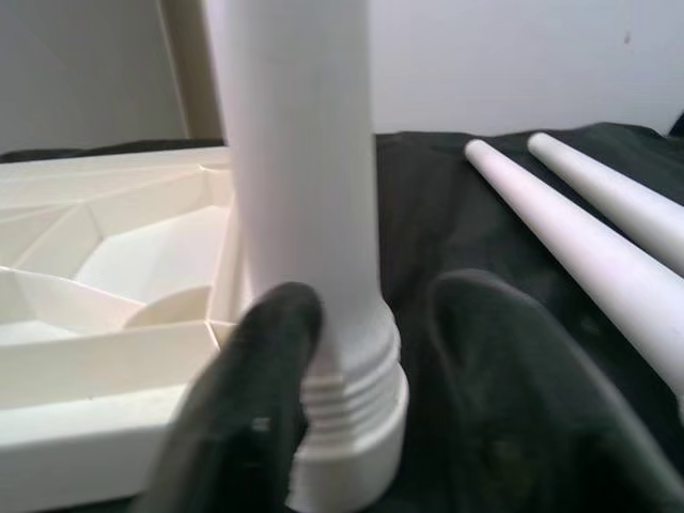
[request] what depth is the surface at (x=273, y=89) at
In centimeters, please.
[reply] Approximately 8.7 centimeters.
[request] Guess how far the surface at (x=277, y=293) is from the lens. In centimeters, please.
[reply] Approximately 9.0 centimeters.
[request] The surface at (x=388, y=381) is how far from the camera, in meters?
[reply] Approximately 0.131 meters.
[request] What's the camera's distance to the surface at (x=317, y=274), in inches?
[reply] Approximately 4.2 inches.
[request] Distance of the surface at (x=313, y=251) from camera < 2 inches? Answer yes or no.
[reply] No.
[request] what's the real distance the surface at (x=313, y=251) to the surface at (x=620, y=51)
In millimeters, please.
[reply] Approximately 562 millimeters.
